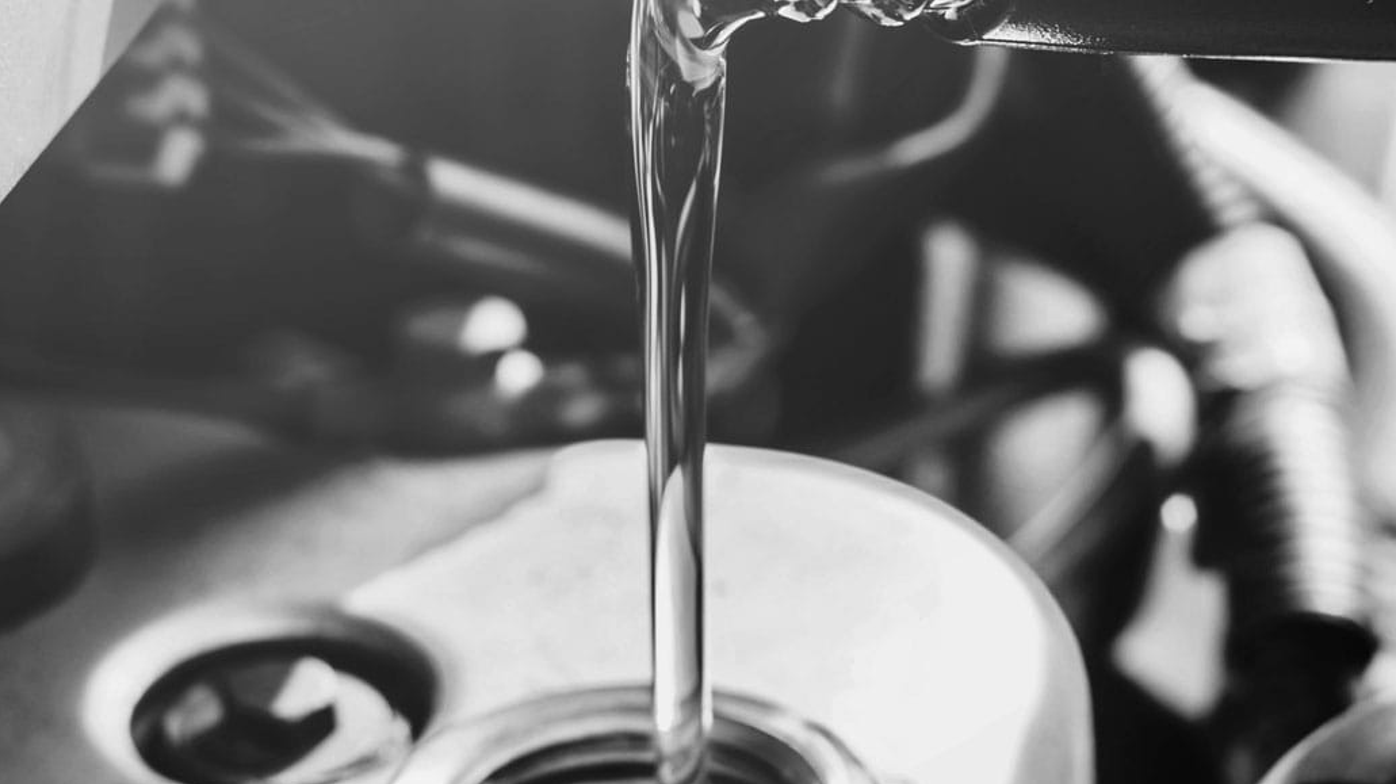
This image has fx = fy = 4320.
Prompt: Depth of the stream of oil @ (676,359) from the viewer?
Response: 397 mm

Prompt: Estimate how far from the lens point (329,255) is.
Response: 487 mm

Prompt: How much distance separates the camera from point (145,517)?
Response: 446 mm

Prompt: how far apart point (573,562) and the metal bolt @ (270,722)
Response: 42 mm

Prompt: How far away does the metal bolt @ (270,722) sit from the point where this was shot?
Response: 409 mm

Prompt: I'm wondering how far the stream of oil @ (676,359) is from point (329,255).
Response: 98 mm

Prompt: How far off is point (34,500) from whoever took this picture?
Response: 432 mm

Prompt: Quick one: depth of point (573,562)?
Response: 437 mm

